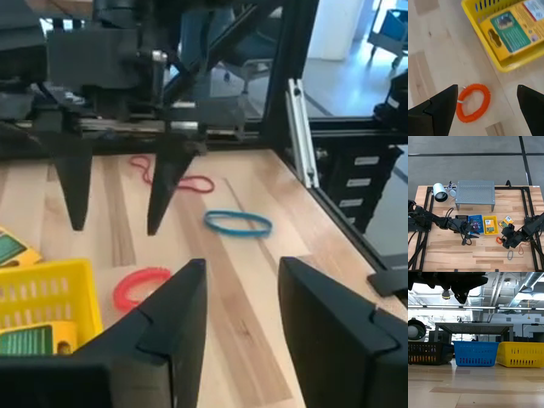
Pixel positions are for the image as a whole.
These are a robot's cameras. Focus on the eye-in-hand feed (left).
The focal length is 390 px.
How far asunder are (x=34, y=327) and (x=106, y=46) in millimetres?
193

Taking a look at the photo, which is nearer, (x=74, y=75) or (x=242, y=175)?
(x=74, y=75)

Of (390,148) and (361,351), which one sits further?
(390,148)

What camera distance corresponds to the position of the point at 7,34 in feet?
1.375

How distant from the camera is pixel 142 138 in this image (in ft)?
1.766

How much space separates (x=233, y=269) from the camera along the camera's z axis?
0.376m

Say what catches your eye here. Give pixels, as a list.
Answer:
- red band (199, 188)
- blue band (237, 222)

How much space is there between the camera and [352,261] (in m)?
0.400

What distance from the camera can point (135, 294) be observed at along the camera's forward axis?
338mm

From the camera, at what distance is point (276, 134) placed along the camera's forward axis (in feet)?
1.903

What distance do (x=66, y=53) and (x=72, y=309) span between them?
18.1 centimetres

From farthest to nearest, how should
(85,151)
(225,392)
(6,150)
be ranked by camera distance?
1. (6,150)
2. (85,151)
3. (225,392)

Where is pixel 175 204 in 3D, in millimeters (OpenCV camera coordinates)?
(-33, 1, 456)

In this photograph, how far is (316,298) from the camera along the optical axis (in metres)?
0.079

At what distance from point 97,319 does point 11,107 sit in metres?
0.162

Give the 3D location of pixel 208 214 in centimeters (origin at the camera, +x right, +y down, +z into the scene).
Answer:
(0.5, 1.2, 44.2)

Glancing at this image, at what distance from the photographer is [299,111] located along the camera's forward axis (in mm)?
535

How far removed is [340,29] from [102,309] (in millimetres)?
4199
